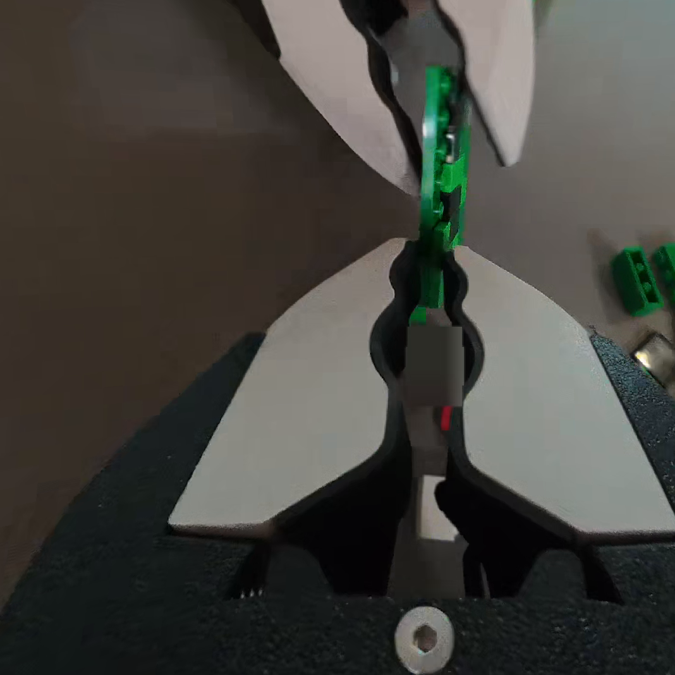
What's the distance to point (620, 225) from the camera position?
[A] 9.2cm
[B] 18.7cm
[B]
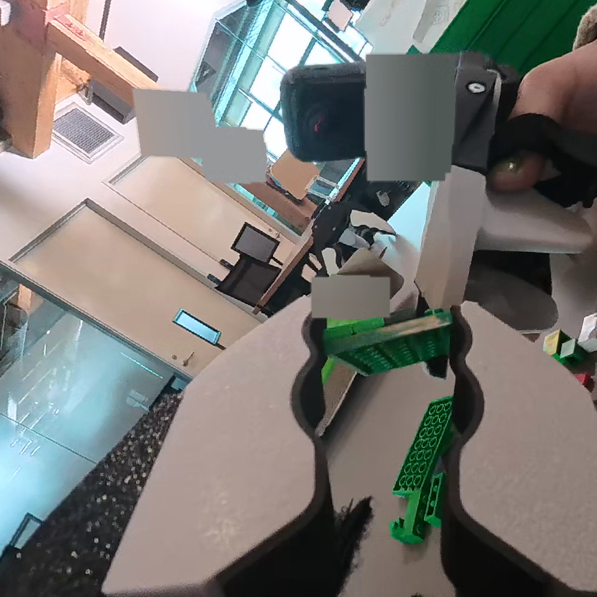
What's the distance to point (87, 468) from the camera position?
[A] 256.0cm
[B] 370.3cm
[B]
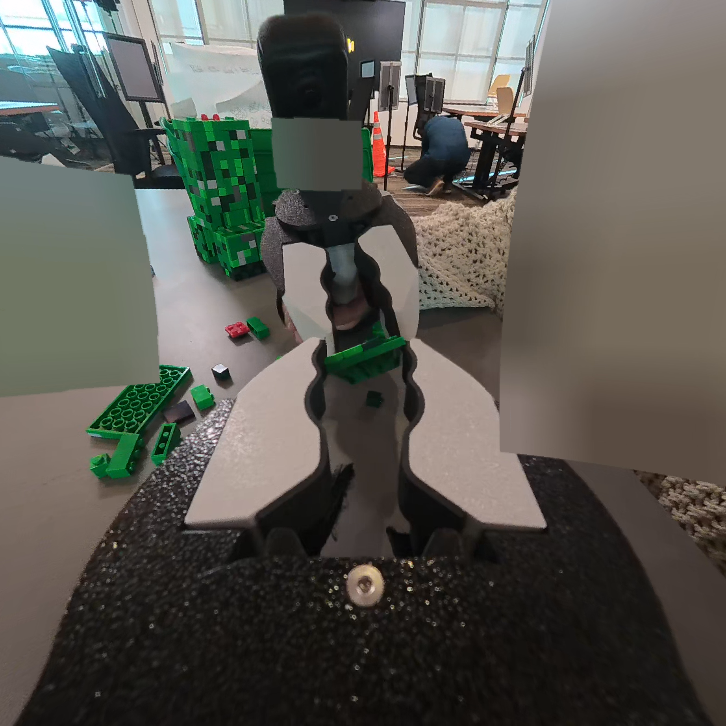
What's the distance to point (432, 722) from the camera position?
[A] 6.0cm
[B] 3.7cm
[B]
